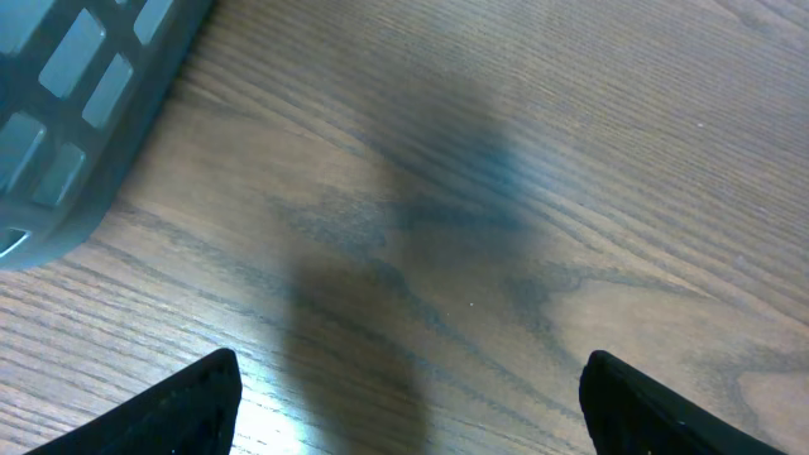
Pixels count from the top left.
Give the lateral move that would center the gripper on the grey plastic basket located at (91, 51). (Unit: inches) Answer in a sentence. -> Taken left-right from the claw, the grey plastic basket is located 4.0 inches to the left.
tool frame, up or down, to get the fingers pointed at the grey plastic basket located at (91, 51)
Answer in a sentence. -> For pointing at the grey plastic basket located at (91, 51), the required vertical shift in gripper coordinates is up.
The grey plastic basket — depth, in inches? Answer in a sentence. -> In camera coordinates, the grey plastic basket has a depth of 5.2 inches.
